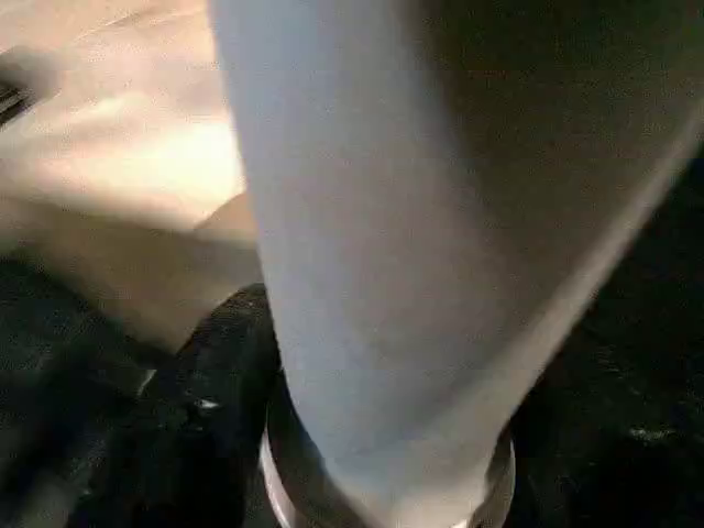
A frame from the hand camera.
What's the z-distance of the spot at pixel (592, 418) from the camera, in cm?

6.7 centimetres.

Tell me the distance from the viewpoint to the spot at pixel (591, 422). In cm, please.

6.6 centimetres.

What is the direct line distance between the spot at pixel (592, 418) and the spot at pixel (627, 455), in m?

0.007 metres.

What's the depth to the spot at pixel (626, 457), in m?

0.061 metres.

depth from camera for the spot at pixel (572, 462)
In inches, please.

2.6 inches.

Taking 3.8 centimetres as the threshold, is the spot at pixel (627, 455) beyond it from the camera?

Yes.

